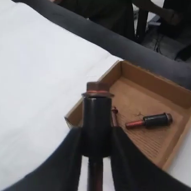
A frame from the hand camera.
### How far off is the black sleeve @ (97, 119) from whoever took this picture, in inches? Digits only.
4.4

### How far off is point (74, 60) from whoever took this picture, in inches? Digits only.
16.6

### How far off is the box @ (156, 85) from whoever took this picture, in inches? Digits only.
13.6

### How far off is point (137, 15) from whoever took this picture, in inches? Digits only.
59.1

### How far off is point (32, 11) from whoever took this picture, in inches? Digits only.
21.1

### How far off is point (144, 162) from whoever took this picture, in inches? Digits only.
3.2

